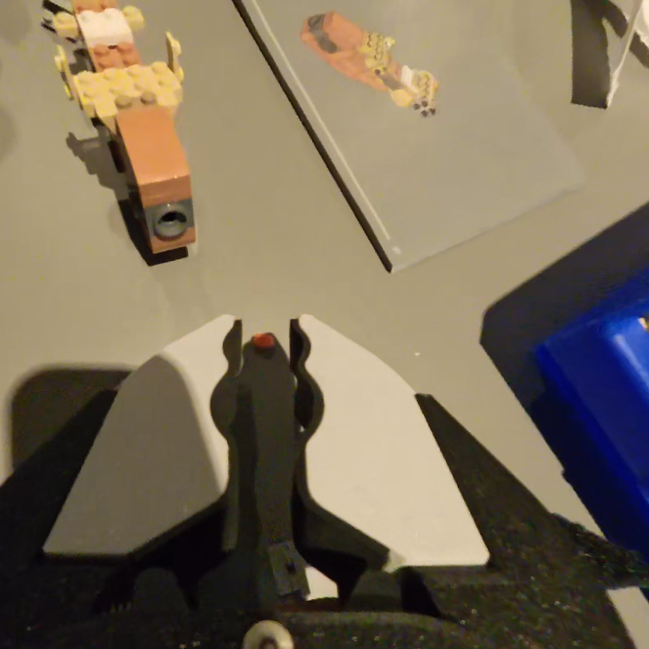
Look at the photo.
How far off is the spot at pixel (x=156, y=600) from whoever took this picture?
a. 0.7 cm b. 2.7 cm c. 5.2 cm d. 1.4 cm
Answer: c. 5.2 cm
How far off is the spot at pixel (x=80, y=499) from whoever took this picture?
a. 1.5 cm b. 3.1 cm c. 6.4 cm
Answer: c. 6.4 cm
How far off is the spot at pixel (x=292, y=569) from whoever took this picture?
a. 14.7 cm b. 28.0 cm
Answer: a. 14.7 cm
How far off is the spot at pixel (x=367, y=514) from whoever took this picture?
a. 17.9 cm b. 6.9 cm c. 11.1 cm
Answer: b. 6.9 cm
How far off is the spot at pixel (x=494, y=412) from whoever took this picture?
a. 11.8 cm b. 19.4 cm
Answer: b. 19.4 cm
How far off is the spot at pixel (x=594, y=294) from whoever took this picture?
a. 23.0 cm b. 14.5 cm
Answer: a. 23.0 cm
